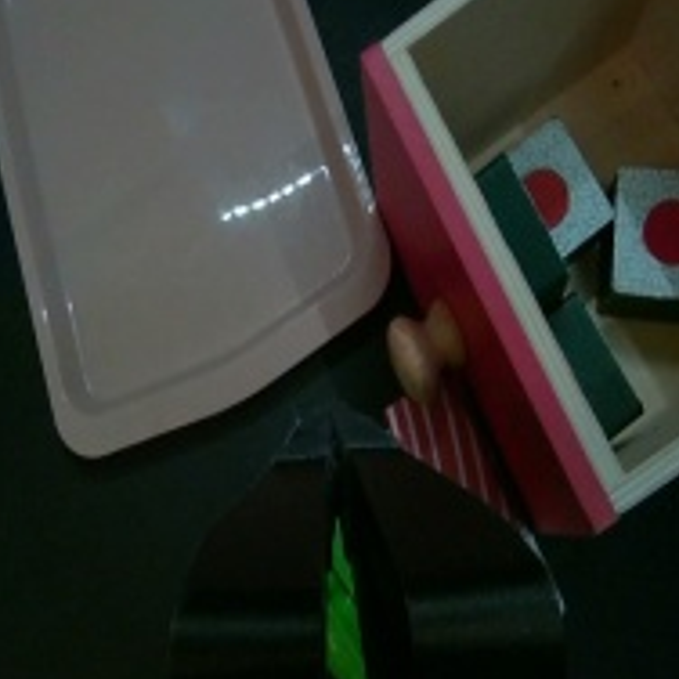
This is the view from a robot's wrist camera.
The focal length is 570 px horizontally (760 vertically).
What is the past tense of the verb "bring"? Brought
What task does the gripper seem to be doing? It seems to be working with the drawer, perhaps opening or closing it by its handle.
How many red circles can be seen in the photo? Two red circles can be seen.
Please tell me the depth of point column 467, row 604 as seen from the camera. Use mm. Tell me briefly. Looks like 74 millimeters.
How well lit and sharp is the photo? The photo is dim and somewhat blurry, with a bright reflection on one shiny surface.
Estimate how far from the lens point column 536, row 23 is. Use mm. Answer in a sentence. I'd estimate 183 millimeters.
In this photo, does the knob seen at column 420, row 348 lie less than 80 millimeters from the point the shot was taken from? no
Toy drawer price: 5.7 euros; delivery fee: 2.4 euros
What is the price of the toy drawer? The toy drawer costs 5.7 euros.
